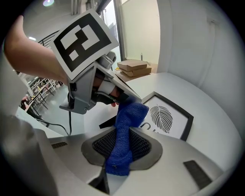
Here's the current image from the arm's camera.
(1) Quick check: how far is the surface at (148,120) from the cloth near (128,114)?
Options: 0.6 cm | 2.9 cm | 6.3 cm | 1.4 cm
Solution: 6.3 cm
(2) The surface at (148,128) and the surface at (98,102): how much farther off is the second one?
Options: 4.6 cm | 8.9 cm
Solution: 8.9 cm
(3) Find the difference in distance from the camera, the surface at (142,93) versus the surface at (109,92).
Options: 13.7 cm | 6.9 cm | 9.8 cm
Solution: 9.8 cm
